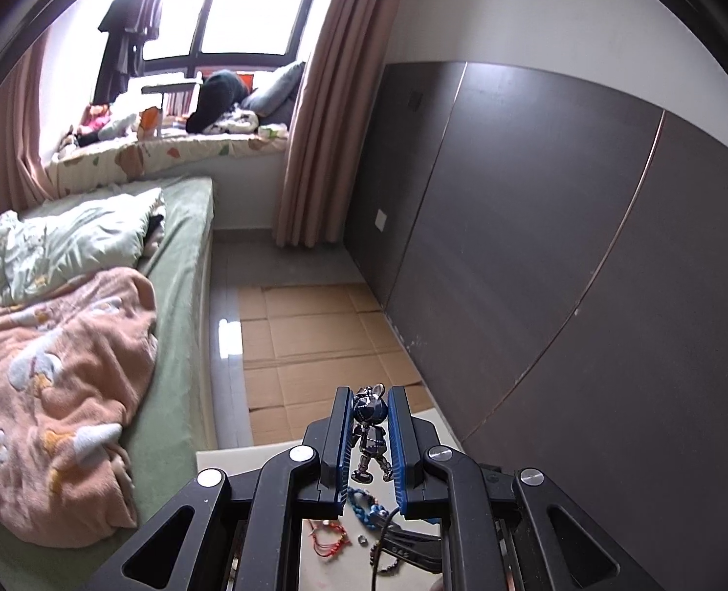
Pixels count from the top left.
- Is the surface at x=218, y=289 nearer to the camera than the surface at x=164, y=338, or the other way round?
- The surface at x=164, y=338
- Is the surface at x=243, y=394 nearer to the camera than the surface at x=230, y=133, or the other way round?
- The surface at x=243, y=394
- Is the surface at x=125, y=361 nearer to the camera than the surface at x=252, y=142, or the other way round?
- The surface at x=125, y=361
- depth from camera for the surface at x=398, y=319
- Around 1.37m
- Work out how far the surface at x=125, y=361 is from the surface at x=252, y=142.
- Around 1.38m
